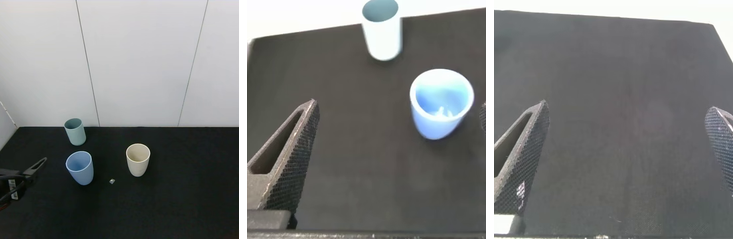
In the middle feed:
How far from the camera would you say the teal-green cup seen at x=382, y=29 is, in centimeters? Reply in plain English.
The teal-green cup seen at x=382, y=29 is at a depth of 36.3 centimeters.
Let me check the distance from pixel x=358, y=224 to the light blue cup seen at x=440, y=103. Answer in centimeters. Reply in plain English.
Measured point to point, pixel x=358, y=224 and the light blue cup seen at x=440, y=103 are 22.6 centimeters apart.
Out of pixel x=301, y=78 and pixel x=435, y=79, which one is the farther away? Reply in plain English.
Comparing pixel x=301, y=78 with pixel x=435, y=79, the object at greater depth is pixel x=301, y=78.
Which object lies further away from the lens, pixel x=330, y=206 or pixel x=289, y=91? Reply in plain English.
Between pixel x=330, y=206 and pixel x=289, y=91, the greater distance from the camera belongs to pixel x=289, y=91.
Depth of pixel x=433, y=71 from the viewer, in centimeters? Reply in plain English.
Relative to the camera, pixel x=433, y=71 sits at a depth of 28.9 centimeters.
